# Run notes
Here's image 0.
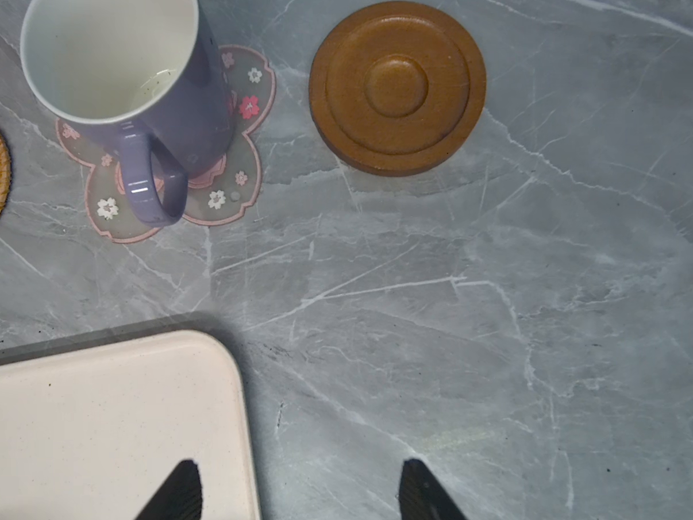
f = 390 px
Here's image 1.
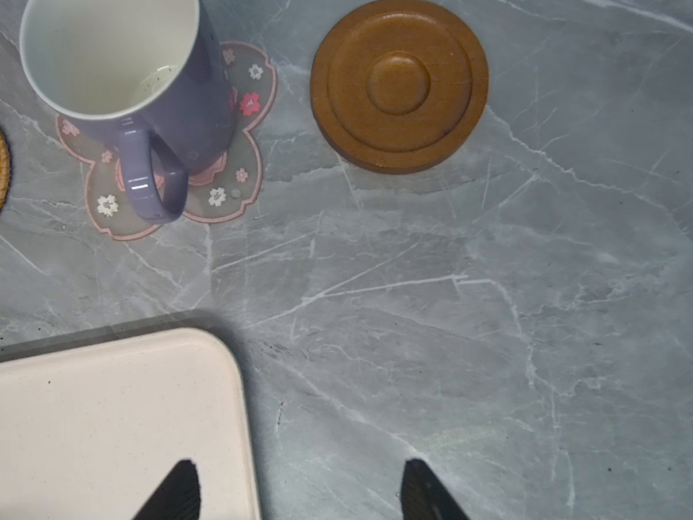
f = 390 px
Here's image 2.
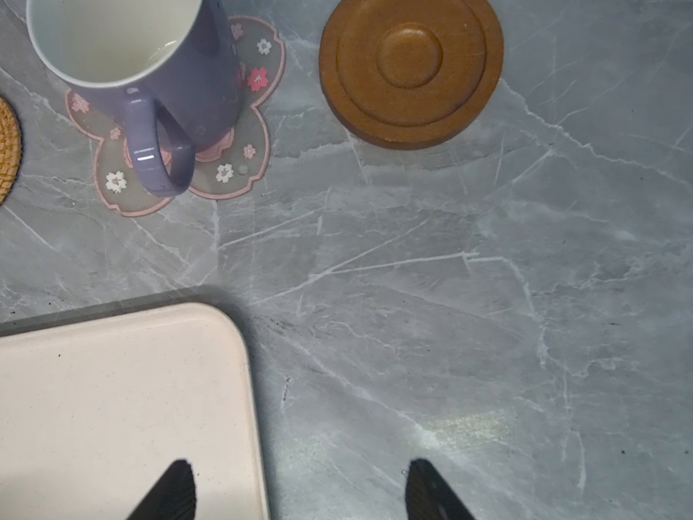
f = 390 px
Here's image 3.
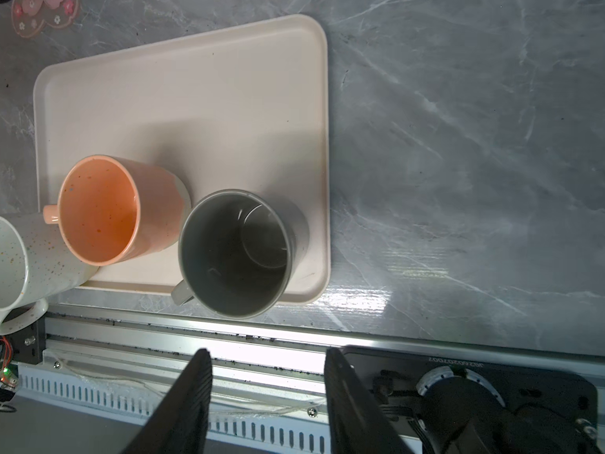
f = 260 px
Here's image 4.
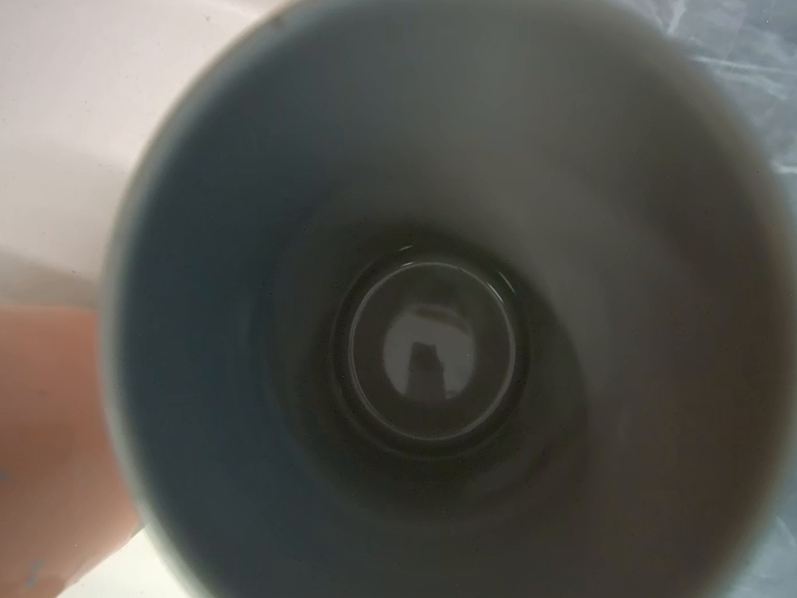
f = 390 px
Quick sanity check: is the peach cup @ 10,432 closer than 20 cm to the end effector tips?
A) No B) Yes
B
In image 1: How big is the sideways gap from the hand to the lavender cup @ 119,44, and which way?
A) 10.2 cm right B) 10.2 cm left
B
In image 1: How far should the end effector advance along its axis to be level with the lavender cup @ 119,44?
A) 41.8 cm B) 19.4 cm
B
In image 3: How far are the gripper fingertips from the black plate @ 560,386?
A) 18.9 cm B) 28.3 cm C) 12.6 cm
B
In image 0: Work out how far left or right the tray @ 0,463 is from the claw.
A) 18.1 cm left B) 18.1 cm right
A
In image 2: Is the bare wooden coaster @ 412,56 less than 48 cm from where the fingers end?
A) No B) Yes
B
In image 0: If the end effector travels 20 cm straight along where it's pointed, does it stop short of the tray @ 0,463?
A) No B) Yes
A
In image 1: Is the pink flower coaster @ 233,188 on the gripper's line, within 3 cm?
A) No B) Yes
A
